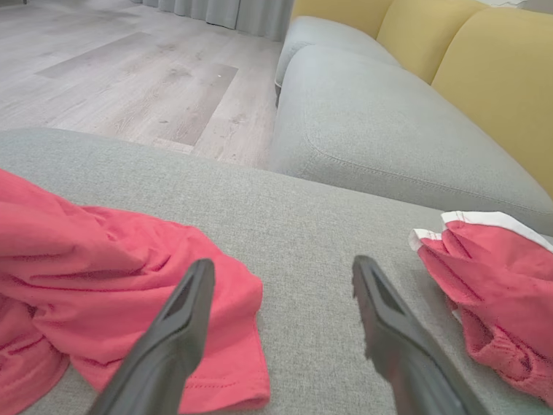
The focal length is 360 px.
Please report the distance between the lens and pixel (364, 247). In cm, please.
Relative to the camera, pixel (364, 247) sits at a depth of 32.6 centimeters.

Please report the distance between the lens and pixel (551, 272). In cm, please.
Relative to the camera, pixel (551, 272) sits at a depth of 27.1 centimeters.

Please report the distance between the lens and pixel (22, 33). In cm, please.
Relative to the camera, pixel (22, 33) sits at a depth of 187.7 centimeters.

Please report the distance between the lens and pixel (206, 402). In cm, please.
Relative to the camera, pixel (206, 402) sits at a depth of 17.2 centimeters.

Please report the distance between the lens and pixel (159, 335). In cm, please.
Relative to the camera, pixel (159, 335) sits at a depth of 7.3 centimeters.

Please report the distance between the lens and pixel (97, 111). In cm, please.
Relative to the camera, pixel (97, 111) sits at a depth of 131.7 centimeters.

